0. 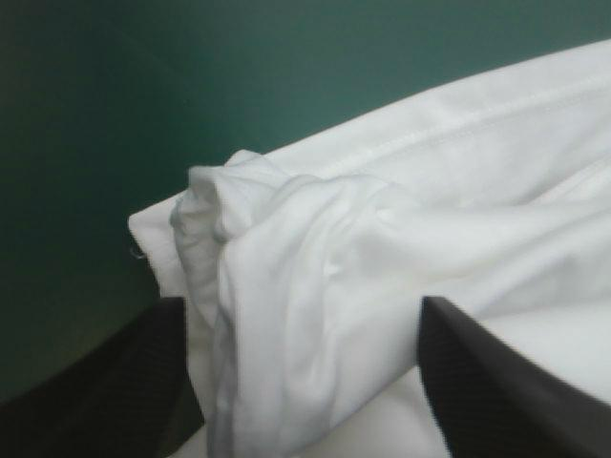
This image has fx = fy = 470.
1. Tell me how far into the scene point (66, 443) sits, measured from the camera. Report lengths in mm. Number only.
62
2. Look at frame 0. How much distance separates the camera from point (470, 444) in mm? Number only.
90
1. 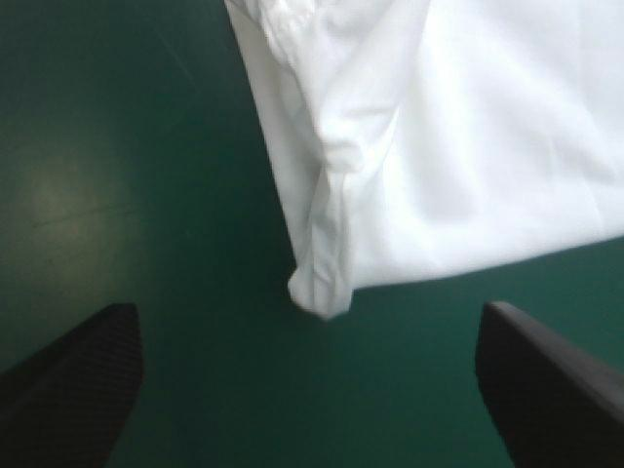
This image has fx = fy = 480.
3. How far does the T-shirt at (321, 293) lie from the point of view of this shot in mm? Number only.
172
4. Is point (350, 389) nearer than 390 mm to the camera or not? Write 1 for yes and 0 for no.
1
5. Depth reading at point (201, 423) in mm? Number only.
190
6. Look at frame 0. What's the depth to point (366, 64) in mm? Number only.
193
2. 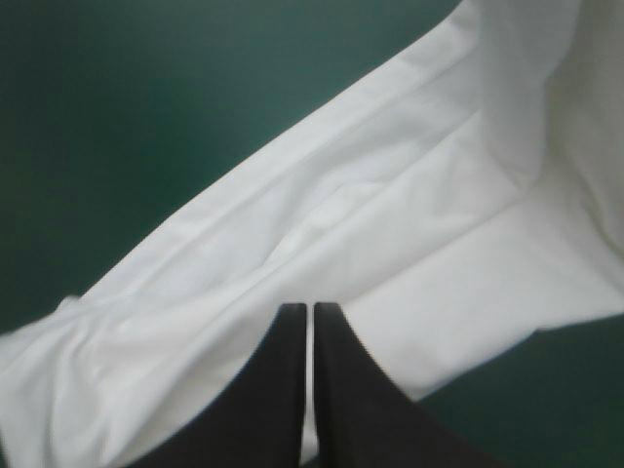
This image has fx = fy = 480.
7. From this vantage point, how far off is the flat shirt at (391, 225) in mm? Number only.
260
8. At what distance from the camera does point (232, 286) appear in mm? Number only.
271
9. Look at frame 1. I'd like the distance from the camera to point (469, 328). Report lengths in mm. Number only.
191
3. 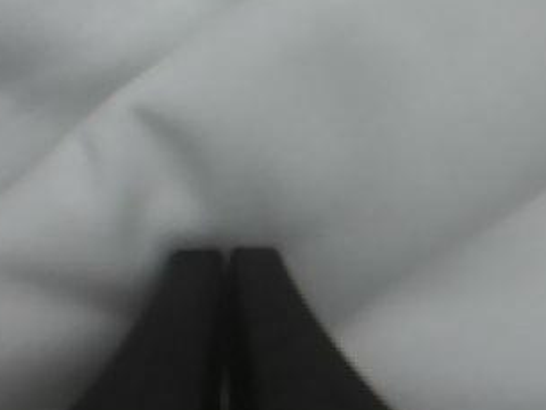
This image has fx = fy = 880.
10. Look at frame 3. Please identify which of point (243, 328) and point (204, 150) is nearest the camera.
point (243, 328)
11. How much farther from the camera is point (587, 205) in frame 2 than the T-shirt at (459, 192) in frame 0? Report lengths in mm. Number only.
57
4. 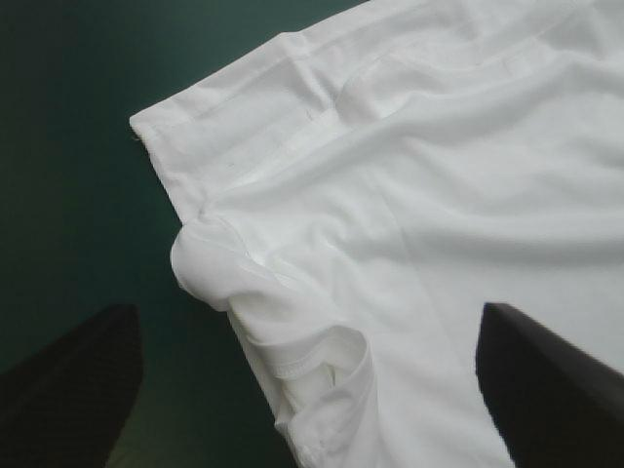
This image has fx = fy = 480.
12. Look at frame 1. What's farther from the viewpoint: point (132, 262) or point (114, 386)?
point (132, 262)
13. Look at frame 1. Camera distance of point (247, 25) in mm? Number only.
165
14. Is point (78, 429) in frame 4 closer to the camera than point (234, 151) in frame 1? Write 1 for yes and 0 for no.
1
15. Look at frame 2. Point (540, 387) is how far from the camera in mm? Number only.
250
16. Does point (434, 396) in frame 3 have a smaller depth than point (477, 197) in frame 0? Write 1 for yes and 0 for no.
1
